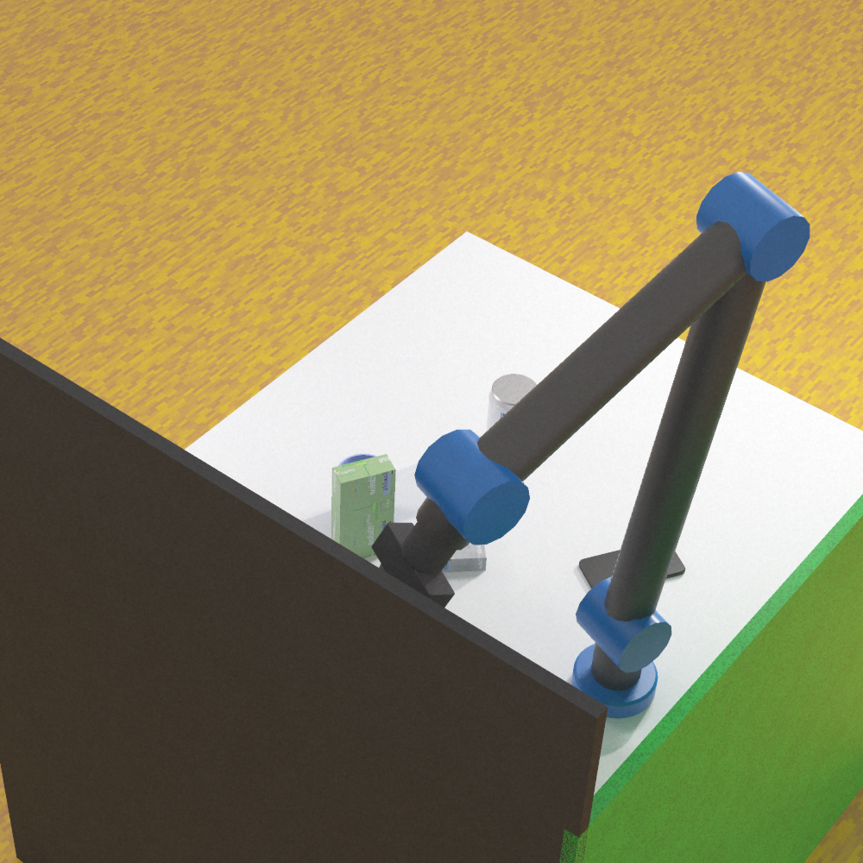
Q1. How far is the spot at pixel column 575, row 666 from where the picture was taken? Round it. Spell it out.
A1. Two hundred eighty-eight centimetres

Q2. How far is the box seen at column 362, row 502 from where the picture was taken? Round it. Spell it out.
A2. Two hundred ninety-seven centimetres

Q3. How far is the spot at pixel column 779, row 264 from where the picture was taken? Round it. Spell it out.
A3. Two hundred thirty-eight centimetres

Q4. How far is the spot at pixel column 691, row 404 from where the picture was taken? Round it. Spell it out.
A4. Two hundred fifty-two centimetres

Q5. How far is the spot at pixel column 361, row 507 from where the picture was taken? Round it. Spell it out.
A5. Two hundred ninety-eight centimetres

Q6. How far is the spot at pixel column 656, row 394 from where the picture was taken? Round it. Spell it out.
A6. Three hundred thirty-six centimetres

